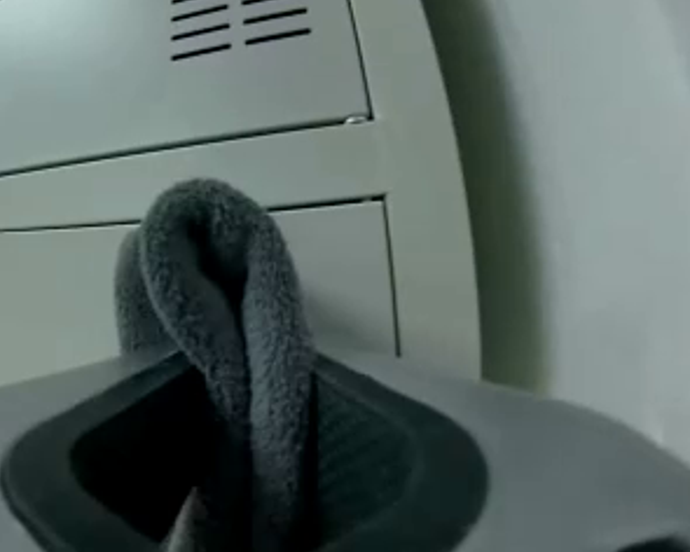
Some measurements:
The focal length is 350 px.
### Find the grey cloth. Give the pixel, then the depth in cm.
(211,260), 9.4 centimetres

### Please tell me the depth of the spot at pixel (38,316) as seen from the camera. [cm] Digits only.
13.6

### What's the distance from my viewpoint to the locker doors located at (150,24) (cm)? Digits only.
12.0

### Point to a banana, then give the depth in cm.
not found

### From where this photo was taken, how far away is the spot at pixel (494,302) (cm)? Digits only.
16.4

